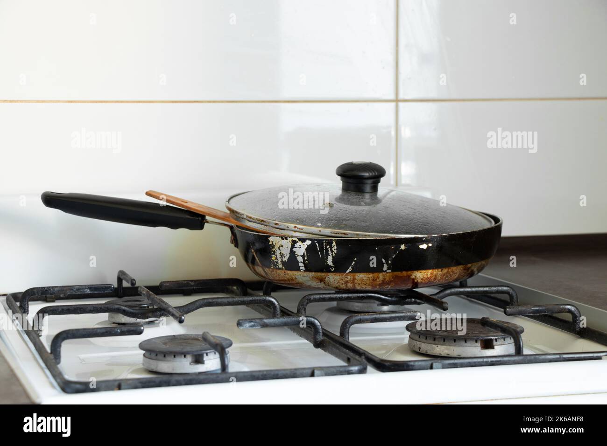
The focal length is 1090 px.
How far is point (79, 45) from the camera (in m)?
1.198
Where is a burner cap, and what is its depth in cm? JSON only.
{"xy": [462, 342], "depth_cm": 92.4}
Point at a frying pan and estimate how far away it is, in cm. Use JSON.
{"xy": [318, 252], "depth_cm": 99.2}
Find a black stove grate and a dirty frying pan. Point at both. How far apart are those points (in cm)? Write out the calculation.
Black stove grate: pixel (173, 312), depth ≈ 94.2 cm
Dirty frying pan: pixel (326, 231), depth ≈ 99.2 cm
Gap across the image ≈ 15.0 cm
Depth gap = 99.2 - 94.2 = 5.0 cm
Straight-line distance = sqrt(gap across the image^2 + depth gap^2) = sqrt(15.0^2 + 5.0^2) = 15.8 cm
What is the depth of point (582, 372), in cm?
86.8
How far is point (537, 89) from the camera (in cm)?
136.0
